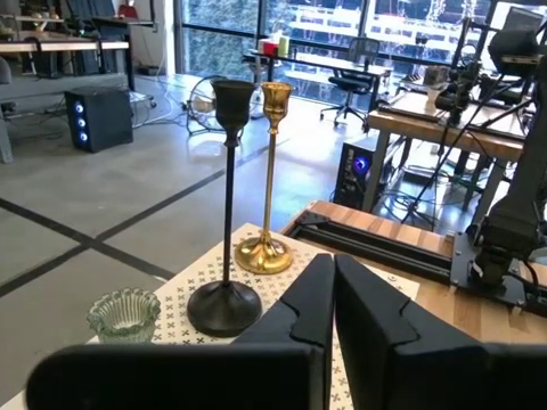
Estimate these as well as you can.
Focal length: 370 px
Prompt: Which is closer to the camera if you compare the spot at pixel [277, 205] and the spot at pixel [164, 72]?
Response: The closer one is the spot at pixel [277, 205].

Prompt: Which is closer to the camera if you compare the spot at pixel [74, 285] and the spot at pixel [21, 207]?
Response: The closer one is the spot at pixel [74, 285].

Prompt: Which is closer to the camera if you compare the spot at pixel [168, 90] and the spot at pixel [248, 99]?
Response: The closer one is the spot at pixel [248, 99].

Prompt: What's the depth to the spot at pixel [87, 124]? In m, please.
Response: Around 3.21 meters.

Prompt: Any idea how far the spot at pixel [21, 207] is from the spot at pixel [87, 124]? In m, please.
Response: About 1.04 meters apart.

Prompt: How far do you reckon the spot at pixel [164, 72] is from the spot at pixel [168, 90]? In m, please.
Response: That's roughly 0.47 meters.

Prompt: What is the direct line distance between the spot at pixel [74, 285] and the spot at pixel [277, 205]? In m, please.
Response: Around 1.35 meters.

